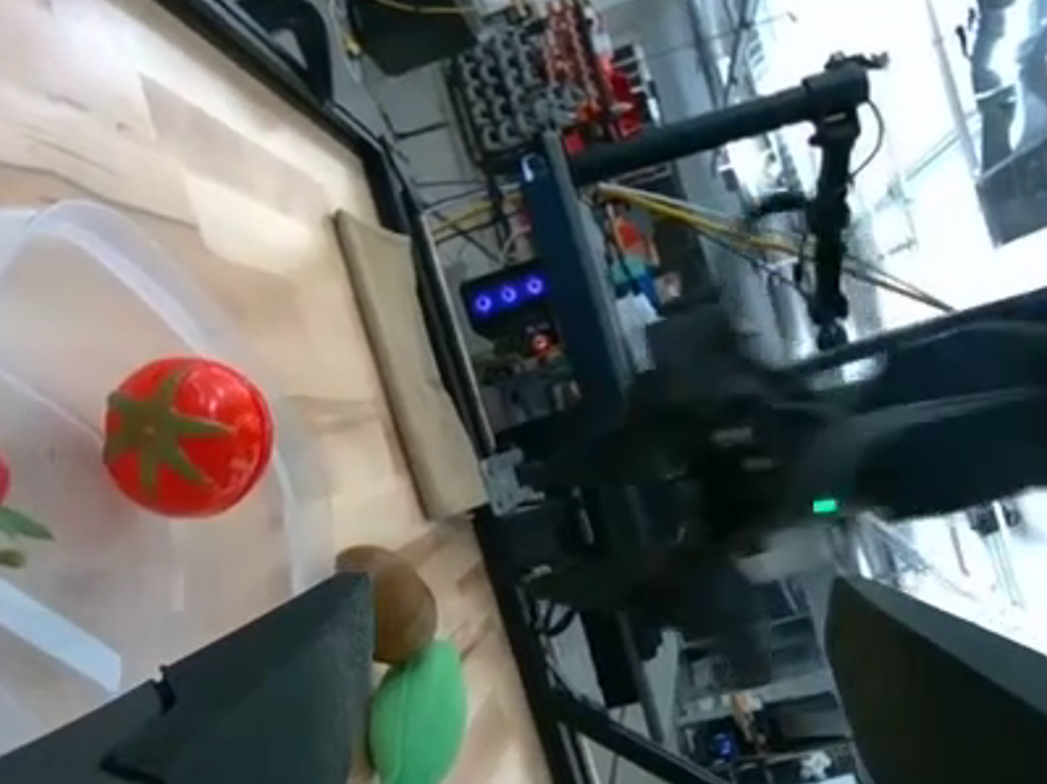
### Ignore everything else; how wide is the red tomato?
1.9 inches.

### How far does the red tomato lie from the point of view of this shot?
10.1 inches.

